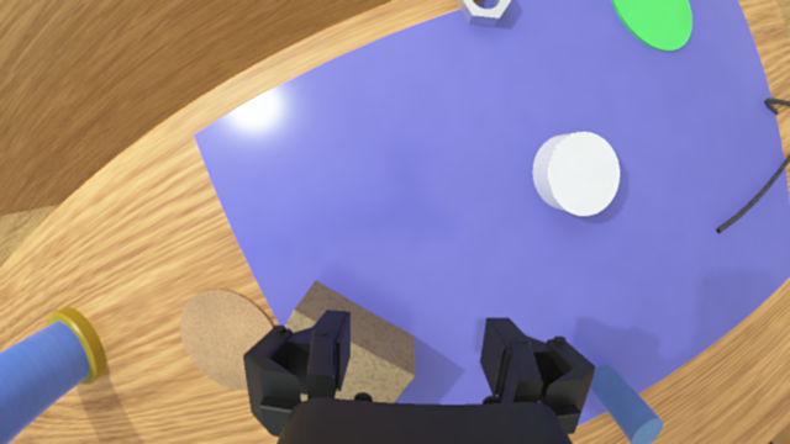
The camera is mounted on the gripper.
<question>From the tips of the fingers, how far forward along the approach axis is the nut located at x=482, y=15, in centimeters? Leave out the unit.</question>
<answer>9.5</answer>
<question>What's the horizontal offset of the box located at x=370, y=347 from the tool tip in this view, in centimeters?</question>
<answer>2.6 left</answer>
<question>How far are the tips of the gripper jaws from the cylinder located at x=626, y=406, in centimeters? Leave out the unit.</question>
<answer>20.4</answer>
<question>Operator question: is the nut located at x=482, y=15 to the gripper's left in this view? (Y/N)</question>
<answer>N</answer>
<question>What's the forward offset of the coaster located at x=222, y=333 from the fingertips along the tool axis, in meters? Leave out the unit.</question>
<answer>0.114</answer>
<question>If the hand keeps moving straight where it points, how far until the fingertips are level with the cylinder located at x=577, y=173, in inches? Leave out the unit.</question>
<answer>3.2</answer>
